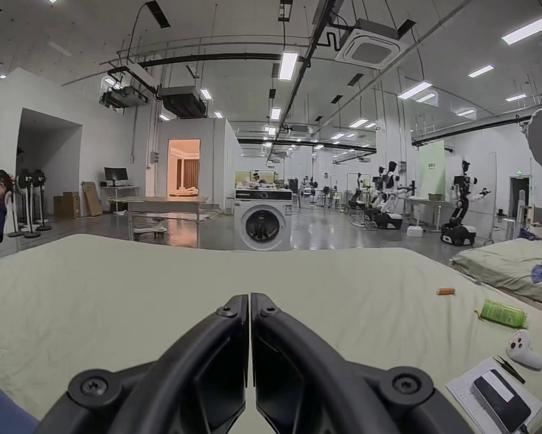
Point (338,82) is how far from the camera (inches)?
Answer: Approximately 297.5 in.
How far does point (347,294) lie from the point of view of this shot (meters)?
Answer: About 0.650 m from the camera.
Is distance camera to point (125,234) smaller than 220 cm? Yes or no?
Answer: No.
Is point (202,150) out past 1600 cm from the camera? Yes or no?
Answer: No.
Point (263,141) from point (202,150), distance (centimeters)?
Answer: Around 254.3 cm.
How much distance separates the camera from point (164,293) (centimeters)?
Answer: The depth is 59.2 cm.
